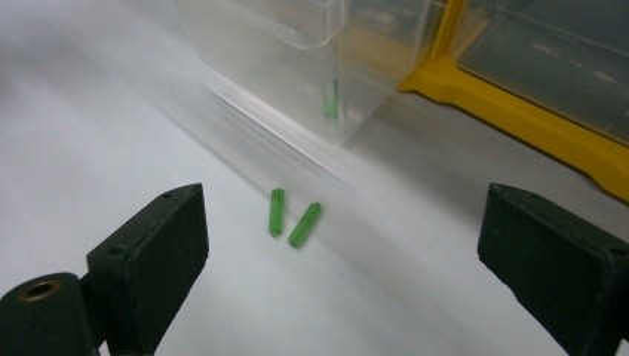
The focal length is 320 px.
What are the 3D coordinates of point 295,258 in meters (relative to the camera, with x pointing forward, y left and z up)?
(0.159, 0.009, -0.040)

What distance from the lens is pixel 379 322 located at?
5.56 inches

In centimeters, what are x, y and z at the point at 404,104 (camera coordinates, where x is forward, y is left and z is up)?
(20.4, -5.7, 4.6)

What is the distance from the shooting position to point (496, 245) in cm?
8.8

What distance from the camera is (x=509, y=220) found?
83 mm

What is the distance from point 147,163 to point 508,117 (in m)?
0.21

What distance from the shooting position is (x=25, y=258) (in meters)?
0.17

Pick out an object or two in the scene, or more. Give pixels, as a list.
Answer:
- drawer [297,51]

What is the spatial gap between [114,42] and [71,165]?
0.12 meters

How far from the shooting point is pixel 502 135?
0.19 meters

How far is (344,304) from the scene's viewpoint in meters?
0.15

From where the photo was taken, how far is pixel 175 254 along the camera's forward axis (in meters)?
0.07

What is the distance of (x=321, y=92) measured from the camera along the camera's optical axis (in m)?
0.14

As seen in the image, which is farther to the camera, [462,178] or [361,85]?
[462,178]

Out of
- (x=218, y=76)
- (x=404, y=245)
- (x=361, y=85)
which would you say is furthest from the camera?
(x=218, y=76)

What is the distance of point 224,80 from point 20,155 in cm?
13.8

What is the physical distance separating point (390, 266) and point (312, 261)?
38 millimetres

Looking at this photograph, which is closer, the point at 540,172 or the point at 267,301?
the point at 267,301
